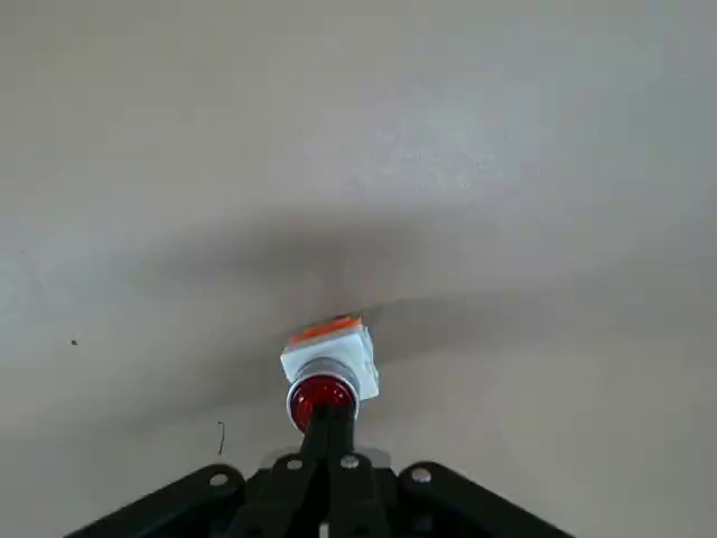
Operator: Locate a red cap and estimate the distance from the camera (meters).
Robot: [327, 383], 0.16m
